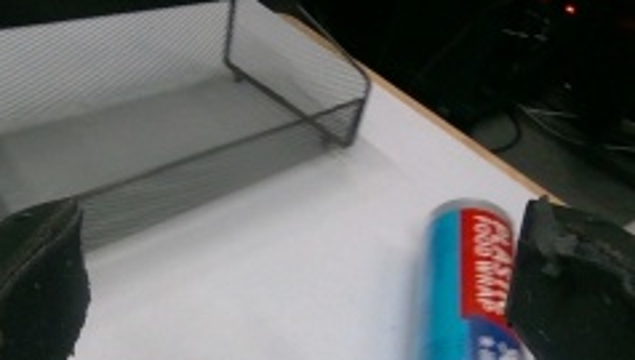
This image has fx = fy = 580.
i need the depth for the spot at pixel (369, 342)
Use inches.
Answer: Maybe 14.1 in.
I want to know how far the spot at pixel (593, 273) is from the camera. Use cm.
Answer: The depth is 8.1 cm.
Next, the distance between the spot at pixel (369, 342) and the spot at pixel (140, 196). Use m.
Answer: Roughly 0.168 m in a straight line.
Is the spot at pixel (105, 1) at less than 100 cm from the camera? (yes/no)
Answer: yes
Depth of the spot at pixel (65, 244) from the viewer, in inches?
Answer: Roughly 3.1 in from the viewpoint.
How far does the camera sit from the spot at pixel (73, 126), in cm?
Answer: Close to 45.5 cm.
